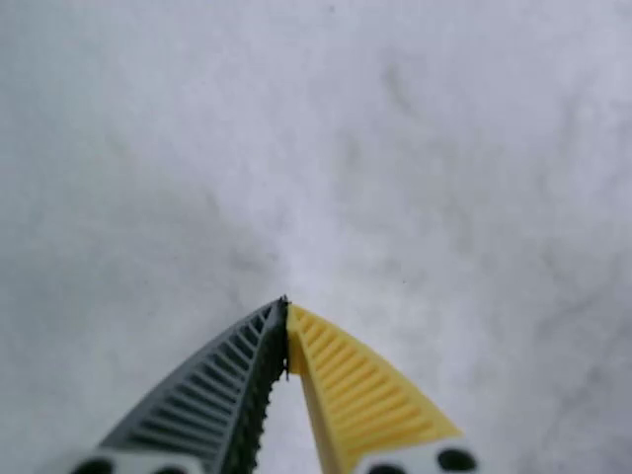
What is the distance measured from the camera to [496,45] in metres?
0.115

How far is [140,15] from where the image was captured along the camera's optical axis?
11.7cm

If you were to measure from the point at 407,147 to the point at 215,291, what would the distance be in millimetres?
70

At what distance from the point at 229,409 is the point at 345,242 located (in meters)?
0.059

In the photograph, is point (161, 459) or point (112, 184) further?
point (112, 184)

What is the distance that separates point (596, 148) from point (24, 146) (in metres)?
0.158

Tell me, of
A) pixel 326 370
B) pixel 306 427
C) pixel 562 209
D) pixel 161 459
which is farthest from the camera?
pixel 306 427

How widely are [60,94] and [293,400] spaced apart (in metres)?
0.112

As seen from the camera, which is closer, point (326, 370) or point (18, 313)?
point (326, 370)

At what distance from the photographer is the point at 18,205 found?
0.131 metres

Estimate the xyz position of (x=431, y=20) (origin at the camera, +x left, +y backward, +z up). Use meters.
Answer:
(-0.029, -0.114, 0.056)

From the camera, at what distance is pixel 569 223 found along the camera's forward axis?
4.92 inches

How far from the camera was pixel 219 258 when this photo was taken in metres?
0.132

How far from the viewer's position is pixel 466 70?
117 millimetres

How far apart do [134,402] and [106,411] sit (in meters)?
0.010

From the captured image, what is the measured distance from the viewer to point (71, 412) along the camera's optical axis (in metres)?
0.147

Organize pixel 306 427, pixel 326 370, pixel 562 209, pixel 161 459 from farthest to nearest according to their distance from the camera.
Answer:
pixel 306 427 → pixel 562 209 → pixel 326 370 → pixel 161 459

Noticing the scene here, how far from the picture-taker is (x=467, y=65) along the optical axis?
0.116 meters

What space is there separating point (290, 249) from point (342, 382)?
0.046 meters

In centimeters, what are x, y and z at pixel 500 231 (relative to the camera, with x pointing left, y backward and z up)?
(-5.2, -12.6, 0.2)

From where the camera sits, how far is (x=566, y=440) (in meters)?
0.141

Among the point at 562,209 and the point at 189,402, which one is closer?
the point at 189,402

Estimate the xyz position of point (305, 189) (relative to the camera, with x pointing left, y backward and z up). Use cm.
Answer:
(0.3, -12.6, 1.4)
